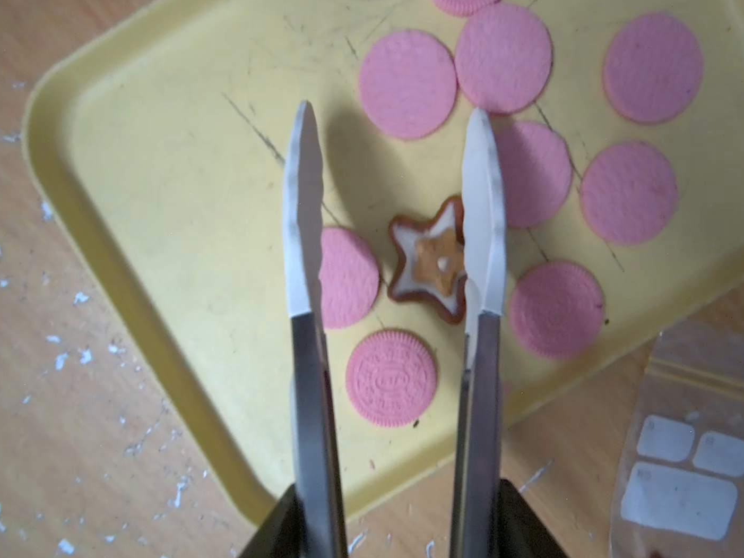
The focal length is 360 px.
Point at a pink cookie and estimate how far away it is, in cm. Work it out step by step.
Pixel: (655, 57)
Edge pixels: (604, 67), (702, 67)
Size in pixels = 702 - 604 = 98 px
Physical size: about 4.5 cm
Distance = focal length * physical size / size in pixels = 360 * 4.5 / 98 = 16.5 cm
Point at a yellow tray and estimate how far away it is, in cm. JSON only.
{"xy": [159, 117], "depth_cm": 15.9}
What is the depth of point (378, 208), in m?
0.16
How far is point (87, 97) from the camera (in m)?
0.16
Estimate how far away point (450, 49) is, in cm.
16.0
